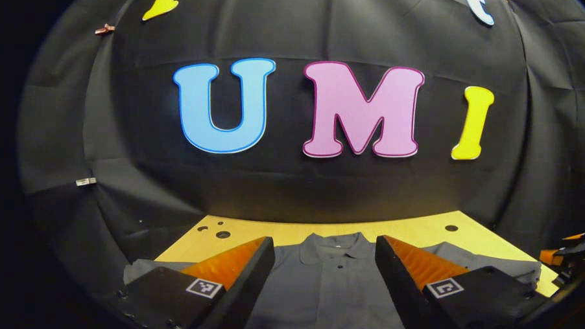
Relative to the camera, the grey button-up shirt at x=325, y=291 sits at a depth of 40.9cm.
Relative to the camera, point x=384, y=199 sits at a depth of 66.9cm.
Relative to the camera, the yellow wooden table at x=416, y=229 sits at a depth of 62.4cm.
